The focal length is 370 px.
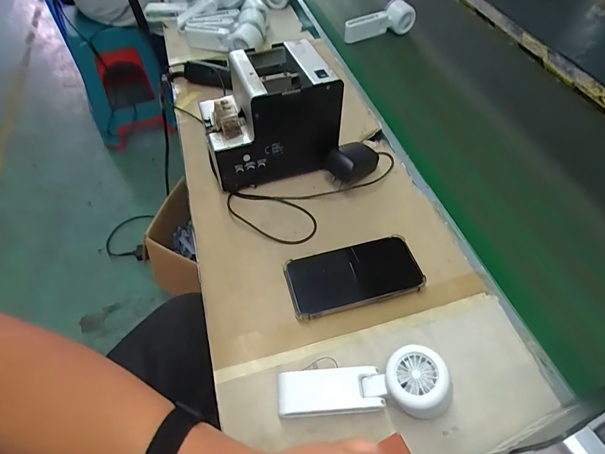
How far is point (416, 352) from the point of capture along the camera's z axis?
1.154ft

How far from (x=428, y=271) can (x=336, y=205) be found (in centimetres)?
15.8

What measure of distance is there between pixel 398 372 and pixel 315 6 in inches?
39.95

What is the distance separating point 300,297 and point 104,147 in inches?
82.75

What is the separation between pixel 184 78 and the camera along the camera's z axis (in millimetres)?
768

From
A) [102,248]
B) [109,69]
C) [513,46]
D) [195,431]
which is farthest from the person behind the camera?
[109,69]

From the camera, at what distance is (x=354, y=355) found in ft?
1.35

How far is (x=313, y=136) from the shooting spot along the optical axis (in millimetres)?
545

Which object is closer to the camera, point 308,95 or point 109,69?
point 308,95

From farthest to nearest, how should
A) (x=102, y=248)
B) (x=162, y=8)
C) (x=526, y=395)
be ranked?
(x=102, y=248), (x=162, y=8), (x=526, y=395)

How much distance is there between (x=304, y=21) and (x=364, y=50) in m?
0.17

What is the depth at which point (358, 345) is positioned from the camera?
0.42 meters

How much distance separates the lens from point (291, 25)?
35.39 inches

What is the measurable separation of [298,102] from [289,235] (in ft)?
0.58

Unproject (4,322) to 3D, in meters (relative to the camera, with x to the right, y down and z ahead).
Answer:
(-0.234, 0.075, 0.293)

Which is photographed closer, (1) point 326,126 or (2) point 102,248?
(1) point 326,126

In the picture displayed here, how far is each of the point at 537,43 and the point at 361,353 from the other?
888 mm

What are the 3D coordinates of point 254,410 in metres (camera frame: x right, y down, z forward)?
(-0.048, 0.184, 0.373)

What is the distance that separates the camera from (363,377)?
367mm

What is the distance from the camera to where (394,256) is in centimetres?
47.8

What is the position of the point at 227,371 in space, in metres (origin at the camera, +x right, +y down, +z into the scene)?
(-0.079, 0.153, 0.394)

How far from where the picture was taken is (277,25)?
35.34 inches

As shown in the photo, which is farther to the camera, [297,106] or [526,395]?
[297,106]
